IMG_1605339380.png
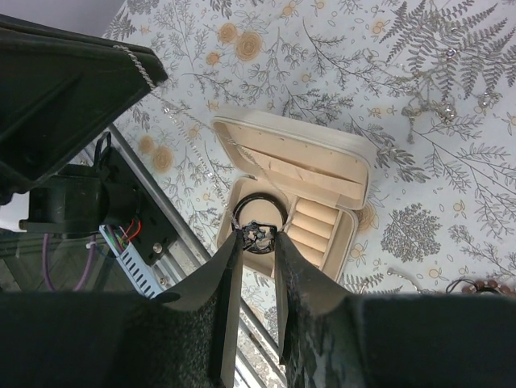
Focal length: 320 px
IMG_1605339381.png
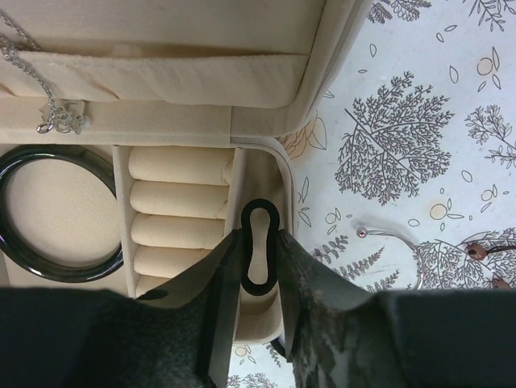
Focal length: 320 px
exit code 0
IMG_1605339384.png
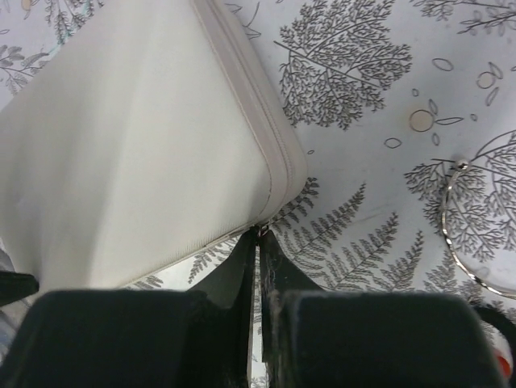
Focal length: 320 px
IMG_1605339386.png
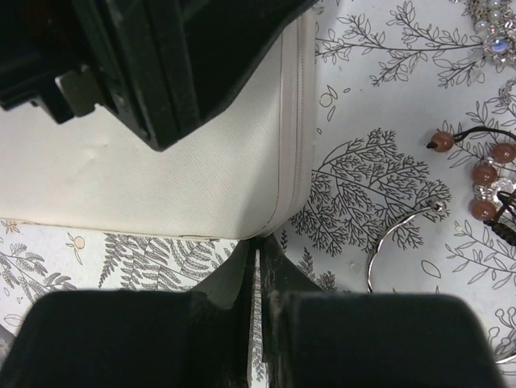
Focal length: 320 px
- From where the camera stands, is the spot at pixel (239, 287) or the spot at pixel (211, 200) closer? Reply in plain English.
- When the spot at pixel (239, 287) and the spot at pixel (211, 200) are compared by distance to the camera, the closer is the spot at pixel (239, 287).
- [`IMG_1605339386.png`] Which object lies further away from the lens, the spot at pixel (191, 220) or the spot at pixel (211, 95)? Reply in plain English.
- Of the spot at pixel (191, 220) and the spot at pixel (211, 95), the one farther from the camera is the spot at pixel (191, 220).
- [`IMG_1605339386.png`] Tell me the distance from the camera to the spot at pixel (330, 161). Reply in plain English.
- In camera coordinates, the spot at pixel (330, 161) has a depth of 0.143m.
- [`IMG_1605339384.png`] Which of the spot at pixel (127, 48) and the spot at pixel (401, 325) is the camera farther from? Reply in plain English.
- Between the spot at pixel (127, 48) and the spot at pixel (401, 325), the object deeper in the scene is the spot at pixel (127, 48).
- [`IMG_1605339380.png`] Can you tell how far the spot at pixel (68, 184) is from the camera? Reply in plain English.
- The spot at pixel (68, 184) is at a depth of 0.354m.
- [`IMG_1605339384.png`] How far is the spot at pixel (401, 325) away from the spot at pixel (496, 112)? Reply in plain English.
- In the real scene, the spot at pixel (401, 325) and the spot at pixel (496, 112) are separated by 0.124m, point to point.
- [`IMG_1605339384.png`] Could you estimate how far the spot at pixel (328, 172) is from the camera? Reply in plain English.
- The camera's distance to the spot at pixel (328, 172) comes out to 0.145m.
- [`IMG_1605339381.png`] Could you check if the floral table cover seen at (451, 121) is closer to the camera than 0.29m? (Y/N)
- Y.
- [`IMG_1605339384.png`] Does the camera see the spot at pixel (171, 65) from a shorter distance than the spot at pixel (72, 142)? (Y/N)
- Y.
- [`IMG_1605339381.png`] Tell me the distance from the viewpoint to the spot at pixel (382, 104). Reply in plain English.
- Looking through the camera, the spot at pixel (382, 104) is about 0.149m away.
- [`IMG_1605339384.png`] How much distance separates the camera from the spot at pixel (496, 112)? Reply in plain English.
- The spot at pixel (496, 112) appears at a camera distance of 0.119m.
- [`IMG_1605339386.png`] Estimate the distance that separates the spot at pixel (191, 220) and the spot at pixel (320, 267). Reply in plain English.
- The real-world distance between the spot at pixel (191, 220) and the spot at pixel (320, 267) is approximately 0.063m.
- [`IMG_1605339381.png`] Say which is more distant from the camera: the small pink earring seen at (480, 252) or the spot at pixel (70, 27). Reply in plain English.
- For the small pink earring seen at (480, 252) versus the spot at pixel (70, 27), the deeper object is the small pink earring seen at (480, 252).
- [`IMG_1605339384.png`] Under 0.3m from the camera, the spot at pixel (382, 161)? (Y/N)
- Y.
